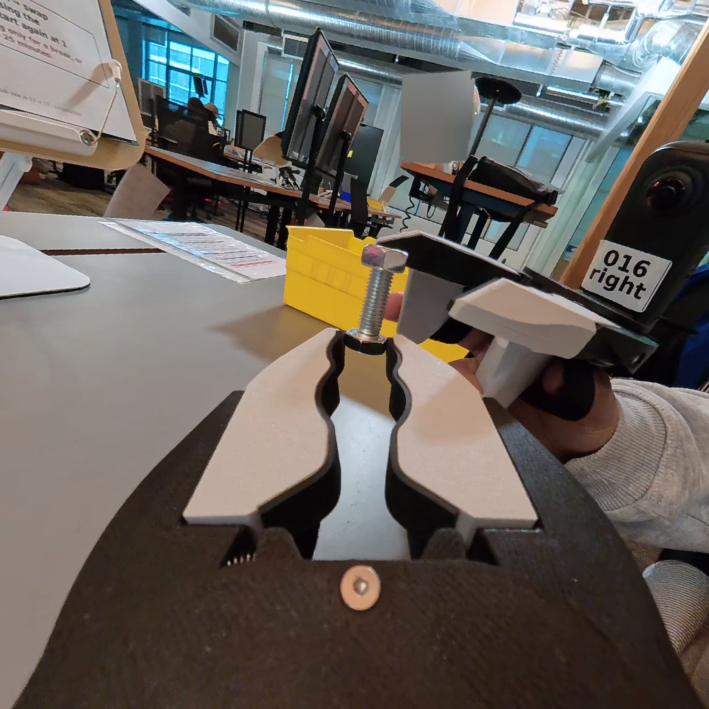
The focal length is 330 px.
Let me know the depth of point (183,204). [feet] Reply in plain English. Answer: Point (183,204) sits 7.7 ft from the camera.
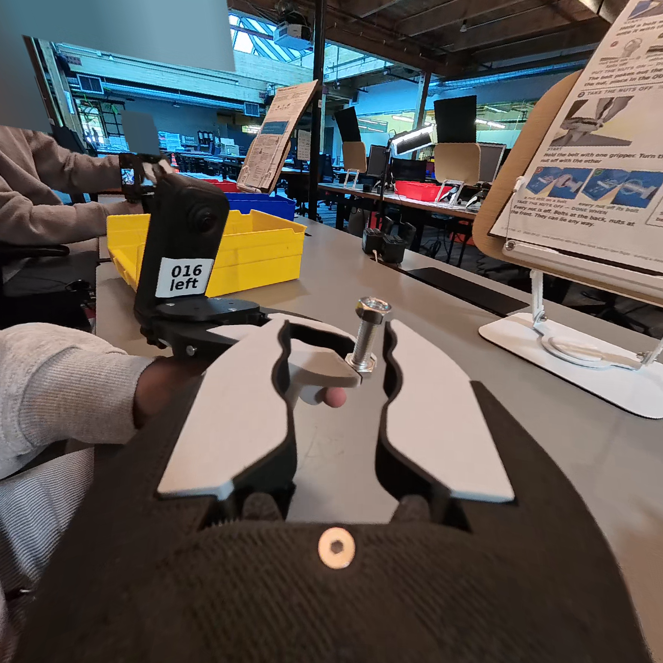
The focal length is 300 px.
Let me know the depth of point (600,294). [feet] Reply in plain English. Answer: Point (600,294) sits 8.3 ft from the camera.
